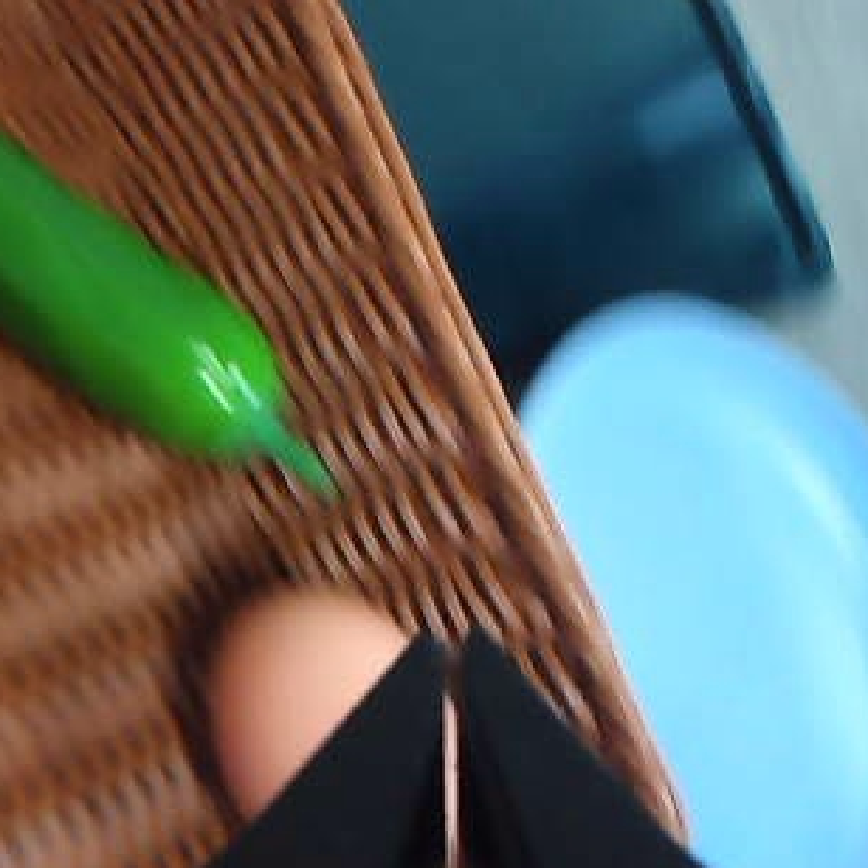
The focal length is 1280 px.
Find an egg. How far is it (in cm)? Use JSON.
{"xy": [297, 660], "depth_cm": 23.7}
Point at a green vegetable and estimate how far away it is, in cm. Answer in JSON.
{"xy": [32, 257], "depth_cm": 23.9}
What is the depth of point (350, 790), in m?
0.09
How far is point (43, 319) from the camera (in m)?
0.24
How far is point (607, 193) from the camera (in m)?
0.42
